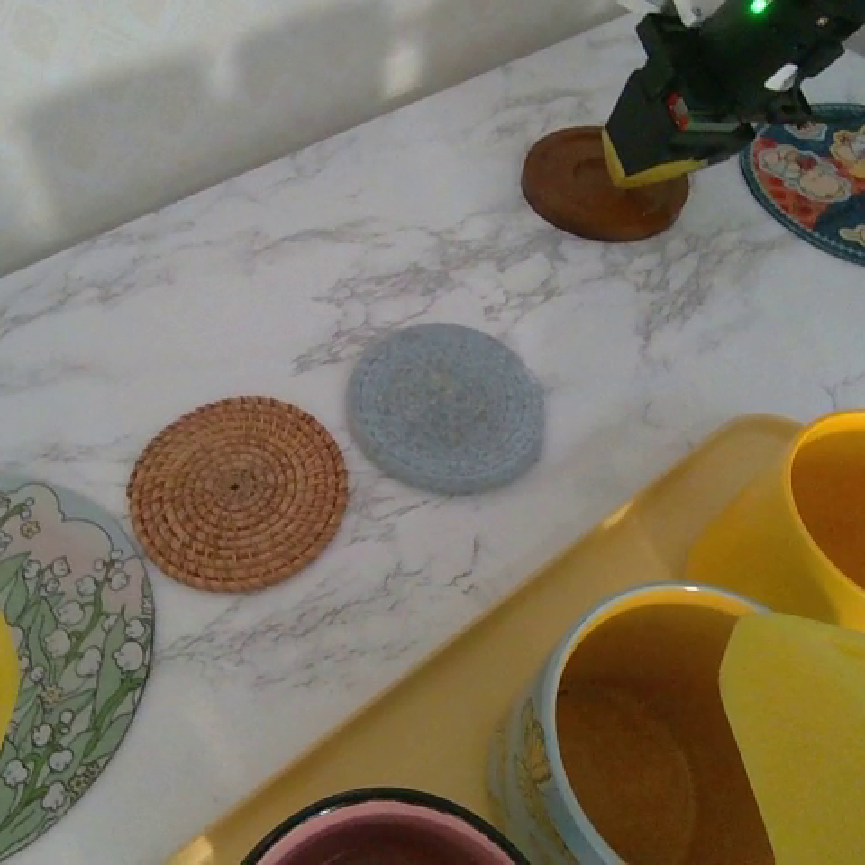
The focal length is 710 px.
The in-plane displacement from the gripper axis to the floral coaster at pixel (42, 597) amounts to 15.0 centimetres left and 15.2 centimetres down.
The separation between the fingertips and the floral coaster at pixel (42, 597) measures 27.2 centimetres.
